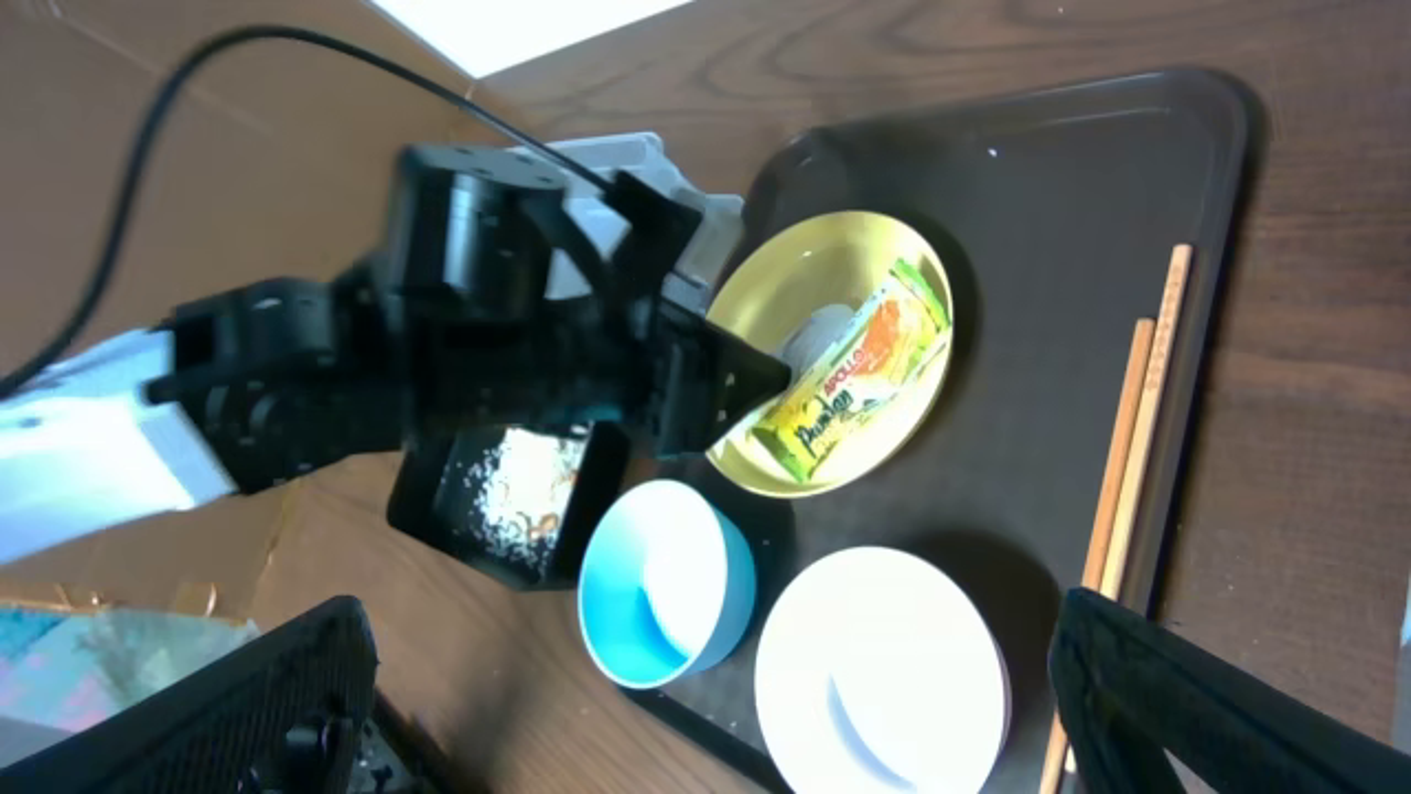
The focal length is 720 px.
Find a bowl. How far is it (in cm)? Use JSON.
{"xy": [669, 561], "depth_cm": 46.4}
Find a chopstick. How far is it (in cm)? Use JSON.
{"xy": [1143, 387], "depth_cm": 31.9}
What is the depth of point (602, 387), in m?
0.35
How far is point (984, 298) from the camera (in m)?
0.39
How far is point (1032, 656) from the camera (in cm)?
31.5
